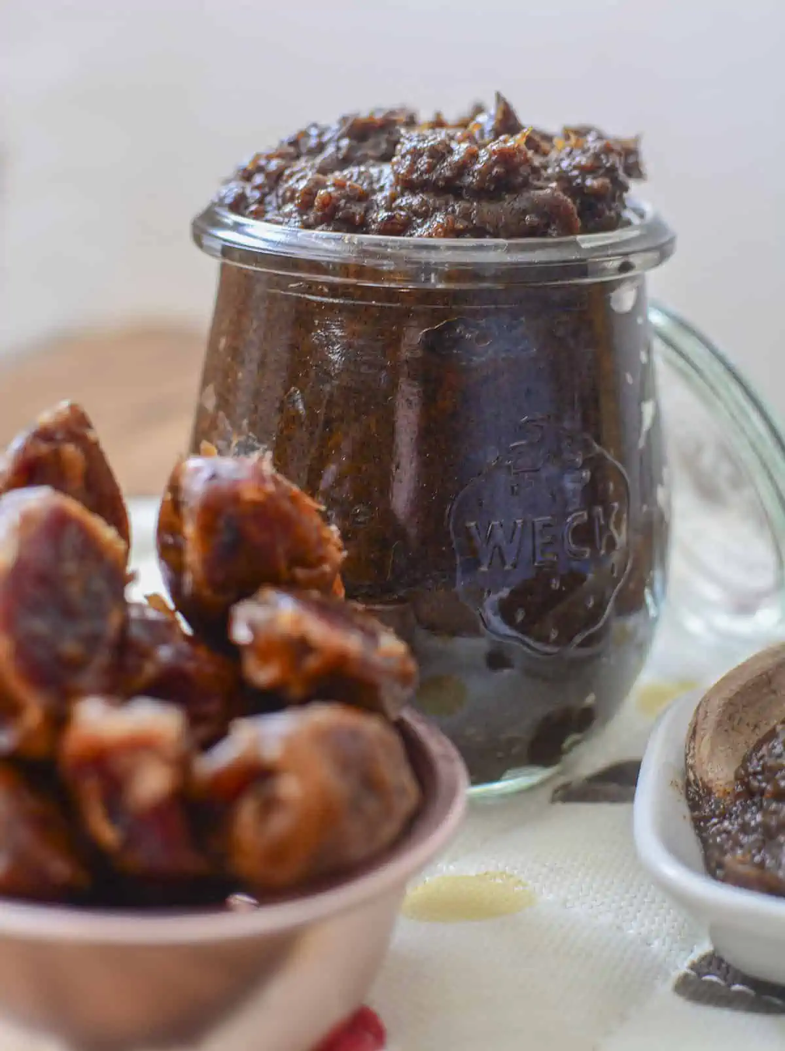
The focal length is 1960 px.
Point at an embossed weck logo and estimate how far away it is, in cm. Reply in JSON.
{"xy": [544, 538], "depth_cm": 28.7}
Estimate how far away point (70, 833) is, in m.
0.220
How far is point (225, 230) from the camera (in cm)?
28.8
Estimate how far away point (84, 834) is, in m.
0.219
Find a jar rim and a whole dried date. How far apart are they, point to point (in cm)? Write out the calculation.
Jar rim: at (439, 254), depth: about 27.0 cm
Whole dried date: at (306, 792), depth: about 21.6 cm
Gap across the image: about 6.9 cm
Depth gap = 27.0 - 21.6 = 5.4 cm
Distance = sqrt(gap across the image^2 + depth gap^2) = sqrt(6.9^2 + 5.4^2) = 8.8 cm
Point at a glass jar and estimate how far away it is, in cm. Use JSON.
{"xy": [464, 453], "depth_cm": 28.0}
